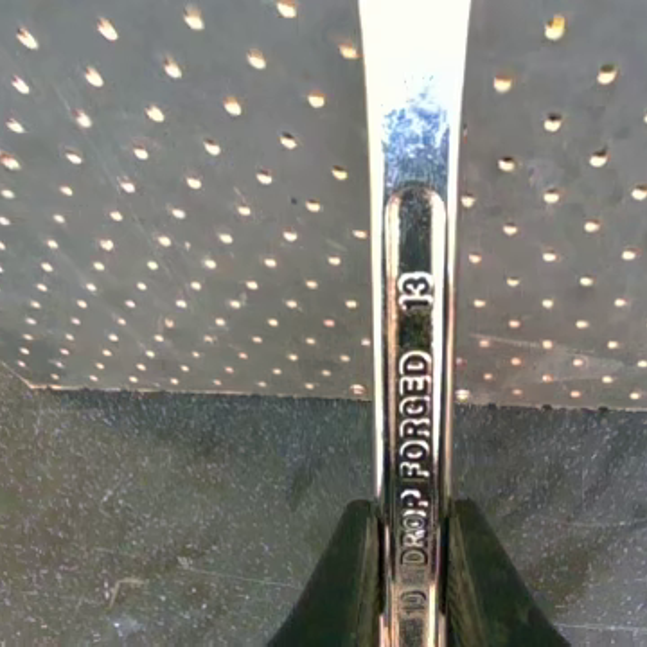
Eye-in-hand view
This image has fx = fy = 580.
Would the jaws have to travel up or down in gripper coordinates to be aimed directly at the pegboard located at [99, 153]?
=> Up.
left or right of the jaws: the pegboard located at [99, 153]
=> Left.
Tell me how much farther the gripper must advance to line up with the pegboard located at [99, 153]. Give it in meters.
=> Approx. 0.121 m.
